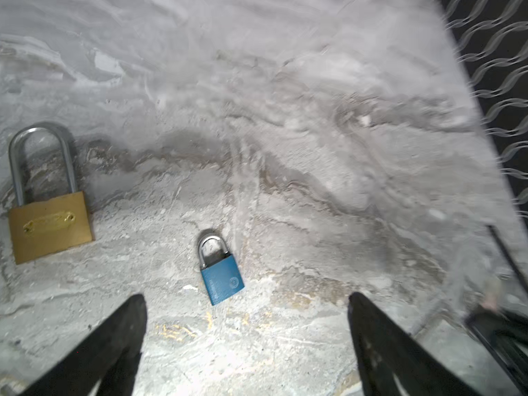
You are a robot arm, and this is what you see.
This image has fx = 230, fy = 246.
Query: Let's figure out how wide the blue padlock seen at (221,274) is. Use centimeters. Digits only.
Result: 3.6
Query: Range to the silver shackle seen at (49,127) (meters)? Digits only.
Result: 0.226
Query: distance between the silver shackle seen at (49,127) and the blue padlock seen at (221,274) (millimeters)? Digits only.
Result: 217
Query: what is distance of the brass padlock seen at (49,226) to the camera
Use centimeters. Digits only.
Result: 20.0
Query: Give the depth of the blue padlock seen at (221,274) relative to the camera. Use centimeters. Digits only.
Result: 23.5
